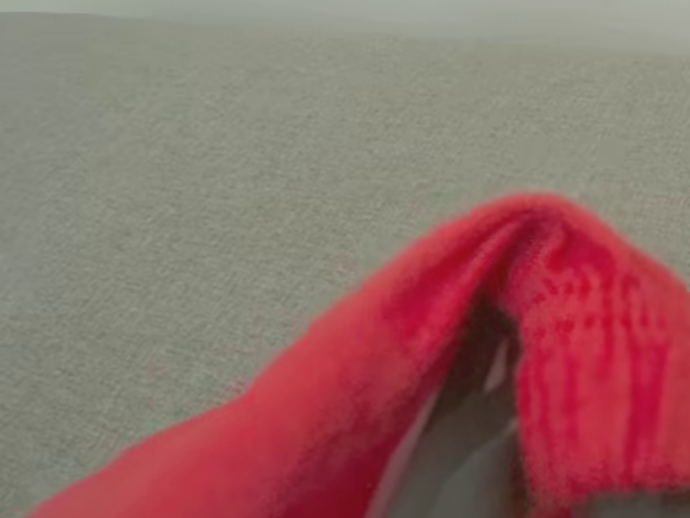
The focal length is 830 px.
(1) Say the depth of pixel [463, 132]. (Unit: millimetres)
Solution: Around 328 millimetres.
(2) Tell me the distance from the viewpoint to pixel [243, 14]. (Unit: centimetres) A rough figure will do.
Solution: About 66 centimetres.
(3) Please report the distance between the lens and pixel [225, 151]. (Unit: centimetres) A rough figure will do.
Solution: Approximately 37 centimetres.
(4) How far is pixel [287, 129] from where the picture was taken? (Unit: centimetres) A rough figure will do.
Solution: It's about 37 centimetres away.
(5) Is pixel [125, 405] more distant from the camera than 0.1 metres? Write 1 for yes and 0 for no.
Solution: 1
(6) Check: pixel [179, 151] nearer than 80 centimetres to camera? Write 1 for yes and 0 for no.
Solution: 1
